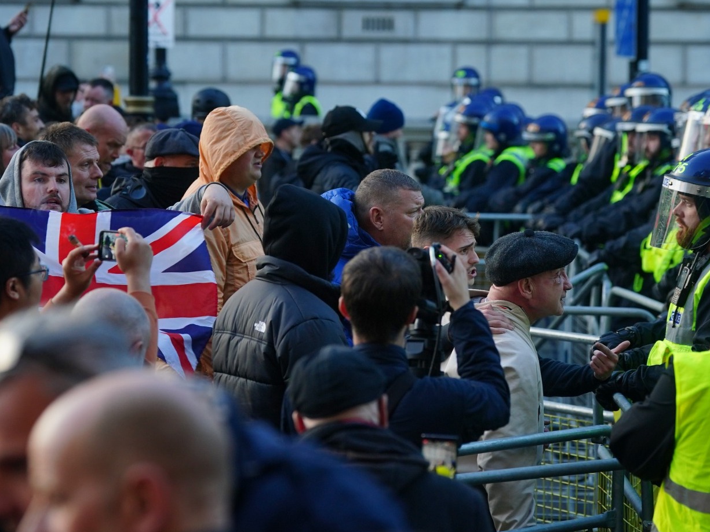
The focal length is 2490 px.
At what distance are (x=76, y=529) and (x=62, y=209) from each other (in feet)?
22.1

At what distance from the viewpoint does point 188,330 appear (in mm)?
9693

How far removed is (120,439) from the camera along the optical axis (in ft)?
11.7

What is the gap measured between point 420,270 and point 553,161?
2035cm

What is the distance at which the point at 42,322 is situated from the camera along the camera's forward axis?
4336 millimetres

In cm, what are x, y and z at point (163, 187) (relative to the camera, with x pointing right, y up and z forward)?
(-93, 38, 1213)

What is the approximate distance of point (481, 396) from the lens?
23.0 feet

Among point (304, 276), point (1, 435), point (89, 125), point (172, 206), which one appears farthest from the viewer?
point (89, 125)

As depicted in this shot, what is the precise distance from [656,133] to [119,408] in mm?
17719

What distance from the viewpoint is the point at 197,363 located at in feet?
32.0

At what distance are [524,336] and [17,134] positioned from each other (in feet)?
24.0

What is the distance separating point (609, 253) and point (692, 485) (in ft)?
34.7

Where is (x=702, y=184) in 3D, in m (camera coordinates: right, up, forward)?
(1.55, 0.36, 11.10)

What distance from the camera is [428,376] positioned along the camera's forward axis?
731 cm

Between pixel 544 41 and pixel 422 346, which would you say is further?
pixel 544 41

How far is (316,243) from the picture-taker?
8.80m

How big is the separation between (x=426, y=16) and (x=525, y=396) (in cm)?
3299

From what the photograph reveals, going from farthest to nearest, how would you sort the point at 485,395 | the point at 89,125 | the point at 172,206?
the point at 89,125 > the point at 172,206 > the point at 485,395

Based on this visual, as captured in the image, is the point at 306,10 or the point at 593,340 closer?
the point at 593,340

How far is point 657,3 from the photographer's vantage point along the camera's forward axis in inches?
1630

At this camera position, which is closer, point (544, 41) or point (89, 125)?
point (89, 125)

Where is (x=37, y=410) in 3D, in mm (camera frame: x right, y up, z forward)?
(-540, -247, 4235)

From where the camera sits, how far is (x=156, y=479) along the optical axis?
3.61m
